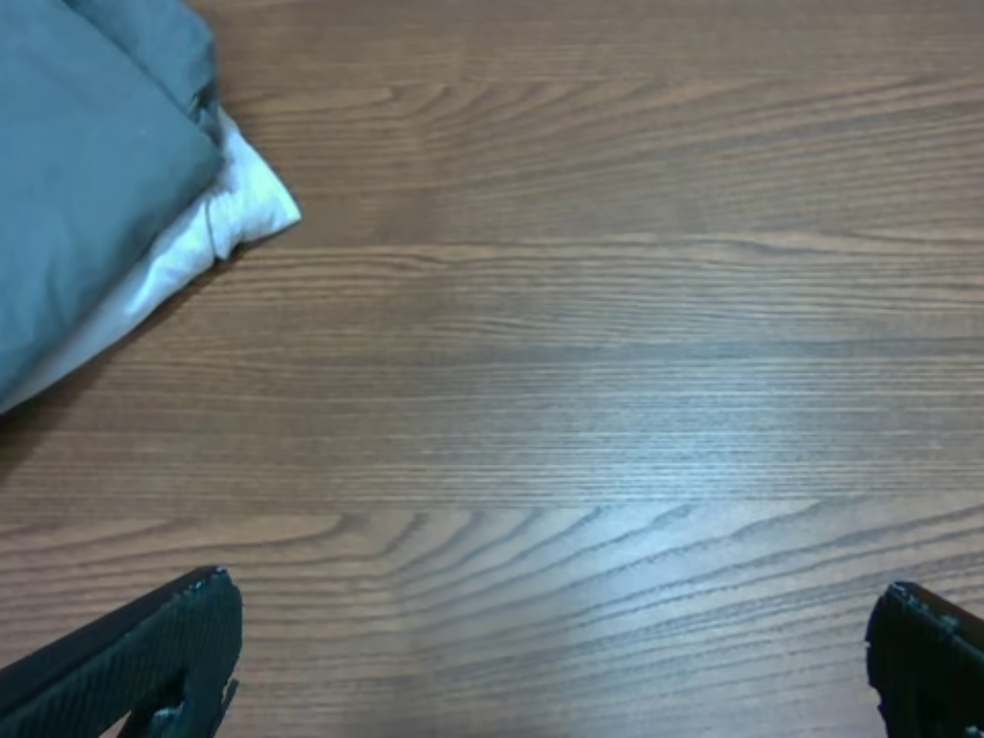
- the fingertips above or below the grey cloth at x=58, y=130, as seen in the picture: Below.
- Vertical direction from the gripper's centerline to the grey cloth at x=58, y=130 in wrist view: Up.
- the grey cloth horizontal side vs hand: Left.
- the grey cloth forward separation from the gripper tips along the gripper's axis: 0.277 metres.
